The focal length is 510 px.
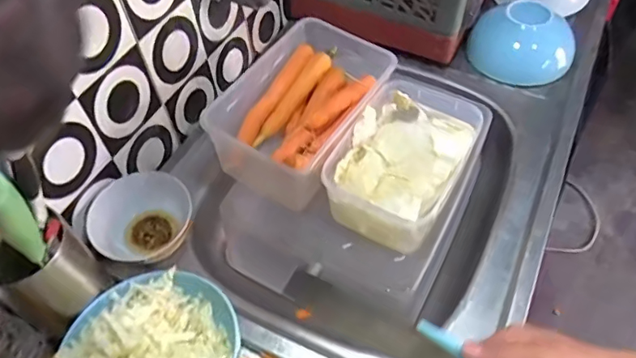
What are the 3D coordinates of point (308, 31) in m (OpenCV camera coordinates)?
(-0.012, -0.193, 0.671)

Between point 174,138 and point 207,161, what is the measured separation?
5.4cm

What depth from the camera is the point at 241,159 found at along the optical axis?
0.590 metres

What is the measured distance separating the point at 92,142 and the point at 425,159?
378 millimetres

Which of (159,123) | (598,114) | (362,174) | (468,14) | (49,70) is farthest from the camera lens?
(598,114)

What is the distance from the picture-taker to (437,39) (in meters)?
0.762

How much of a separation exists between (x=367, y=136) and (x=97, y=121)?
0.309 metres

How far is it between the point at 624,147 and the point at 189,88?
150.7 centimetres

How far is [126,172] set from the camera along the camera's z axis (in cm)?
63.9

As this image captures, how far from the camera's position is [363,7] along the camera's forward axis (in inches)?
30.20

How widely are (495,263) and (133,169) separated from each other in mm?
459

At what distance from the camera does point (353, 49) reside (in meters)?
0.673

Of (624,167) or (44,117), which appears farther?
(624,167)

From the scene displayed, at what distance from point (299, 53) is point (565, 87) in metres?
0.423

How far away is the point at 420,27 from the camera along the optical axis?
2.482 ft

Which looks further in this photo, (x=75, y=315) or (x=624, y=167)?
(x=624, y=167)

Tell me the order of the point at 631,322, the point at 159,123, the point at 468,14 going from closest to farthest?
the point at 159,123 → the point at 468,14 → the point at 631,322

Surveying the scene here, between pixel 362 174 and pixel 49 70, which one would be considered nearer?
pixel 49 70

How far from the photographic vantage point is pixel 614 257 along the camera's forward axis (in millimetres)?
1462

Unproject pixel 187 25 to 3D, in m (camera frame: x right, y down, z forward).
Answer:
(-0.161, -0.191, 0.644)

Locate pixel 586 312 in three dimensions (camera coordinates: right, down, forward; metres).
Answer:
(0.733, 0.364, 1.351)

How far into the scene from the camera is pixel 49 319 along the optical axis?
1.667 ft

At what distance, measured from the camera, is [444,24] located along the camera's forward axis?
741mm
